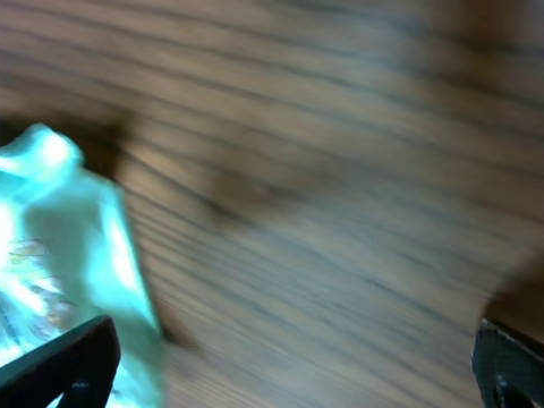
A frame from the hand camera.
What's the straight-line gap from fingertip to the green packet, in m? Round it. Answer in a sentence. The gap is 0.08 m.
